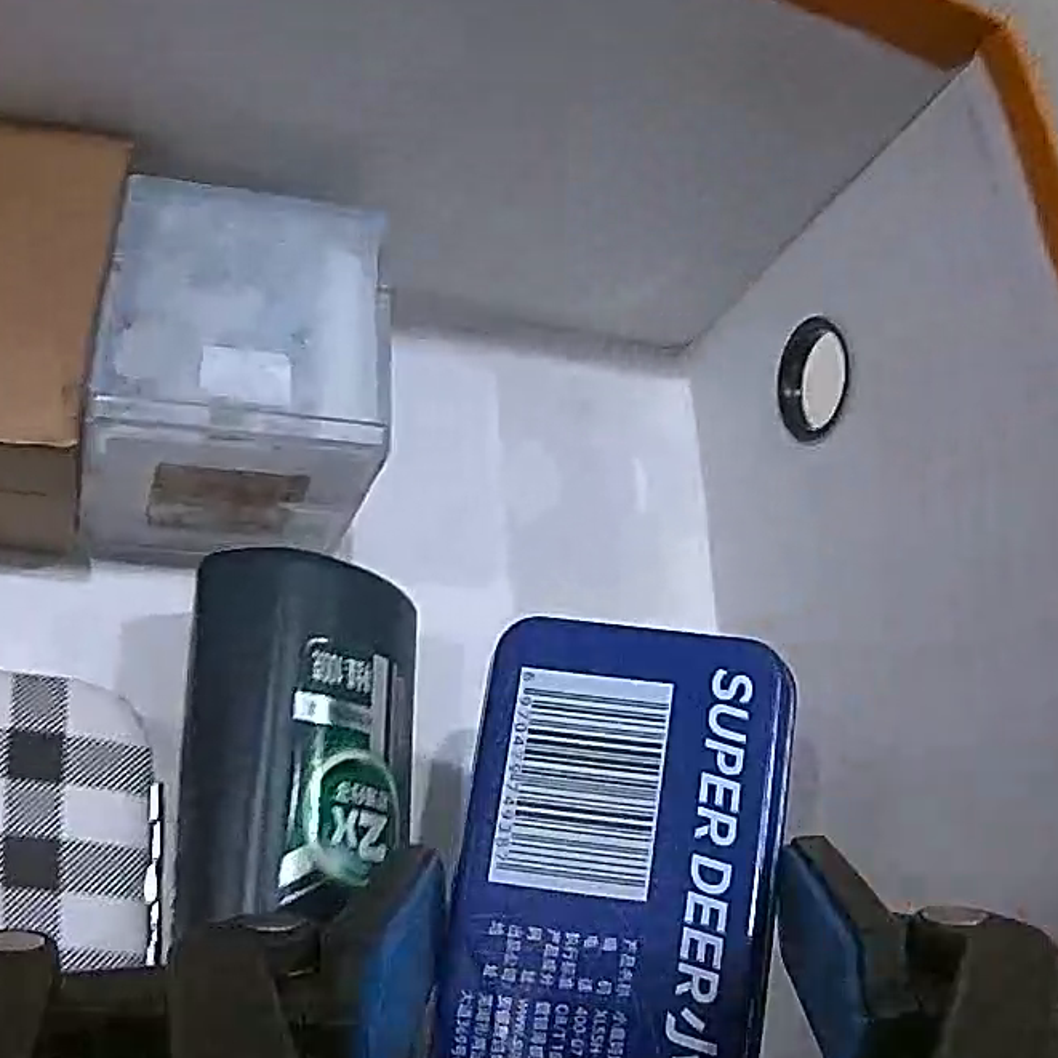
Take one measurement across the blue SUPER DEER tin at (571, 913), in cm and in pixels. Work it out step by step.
True size ≈ 3.5 cm
Endpoints: (453, 900), (771, 936)
Size in pixels = √((771 − 453)² + (936 − 900)²) = 320 px
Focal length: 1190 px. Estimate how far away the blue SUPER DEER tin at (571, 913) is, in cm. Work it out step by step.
Distance = focal length × true size ÷ size in pixels = 1190 × 3.5 ÷ 320 = 13.0 cm
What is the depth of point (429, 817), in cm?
19.2
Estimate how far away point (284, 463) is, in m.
0.166
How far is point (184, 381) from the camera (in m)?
0.156
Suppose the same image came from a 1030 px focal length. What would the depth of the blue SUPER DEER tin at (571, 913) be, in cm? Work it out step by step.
Distance = focal length × true size ÷ size in pixels = 1030 × 3.5 ÷ 320 = 11.3 cm
